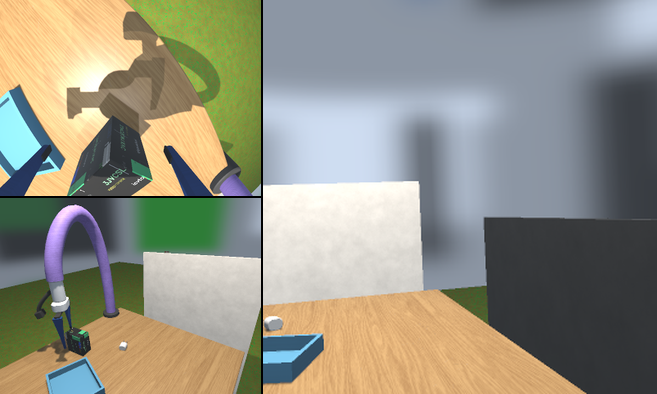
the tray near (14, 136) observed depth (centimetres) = 15.7
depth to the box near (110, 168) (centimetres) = 8.9
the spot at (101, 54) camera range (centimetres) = 14.7
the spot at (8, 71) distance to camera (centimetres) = 13.4
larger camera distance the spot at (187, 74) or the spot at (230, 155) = spot at (230, 155)
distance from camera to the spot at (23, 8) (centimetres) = 11.4
